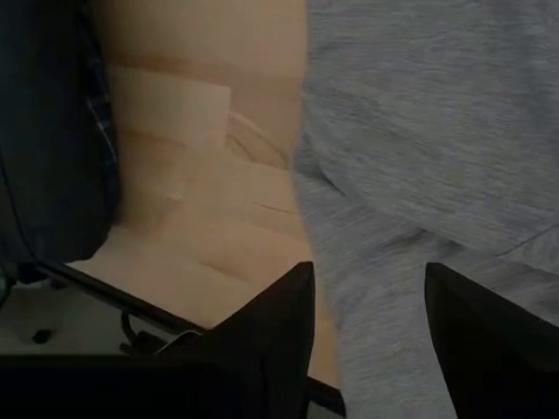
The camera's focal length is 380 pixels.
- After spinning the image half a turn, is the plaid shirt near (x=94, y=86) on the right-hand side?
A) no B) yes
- B
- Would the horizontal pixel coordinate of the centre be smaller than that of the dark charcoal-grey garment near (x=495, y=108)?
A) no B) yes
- B
